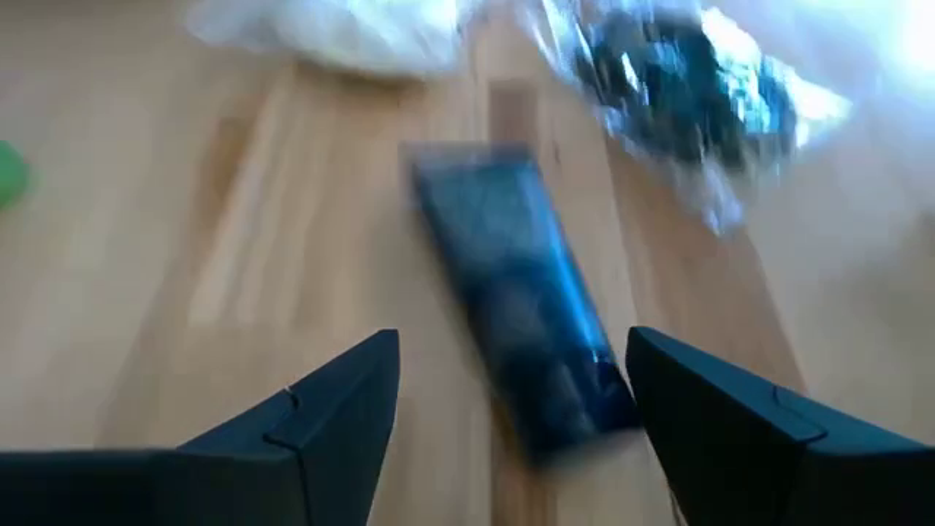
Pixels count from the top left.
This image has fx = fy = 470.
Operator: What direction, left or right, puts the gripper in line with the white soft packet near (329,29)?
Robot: left
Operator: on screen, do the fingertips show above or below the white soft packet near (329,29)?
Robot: below
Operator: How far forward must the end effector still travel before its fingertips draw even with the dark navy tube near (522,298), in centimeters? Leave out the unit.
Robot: 1.3
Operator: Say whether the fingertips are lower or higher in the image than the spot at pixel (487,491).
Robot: higher
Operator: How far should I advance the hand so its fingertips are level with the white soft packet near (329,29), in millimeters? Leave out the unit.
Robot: 101
